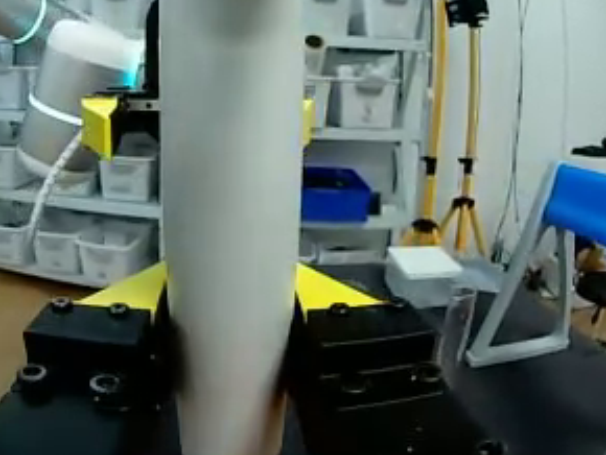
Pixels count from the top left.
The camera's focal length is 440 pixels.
How far from the camera would you say point (594,7) is? Round it.
Answer: I'd say 240 cm.
For this image, determine the depth of point (429,130). Round it.
Answer: Maybe 193 cm.
Which object, point (368,59) or point (594,78), has more distance to the camera?
Answer: Point (594,78), by depth.
How far into the scene is point (145,261), counting from the camera? Round it.
Answer: Somewhere near 222 cm.
Check: point (310,222) nearer than 470 cm to camera?
Answer: yes
how far between point (594,7) and point (429,130)
Round it.
Answer: About 193 cm.
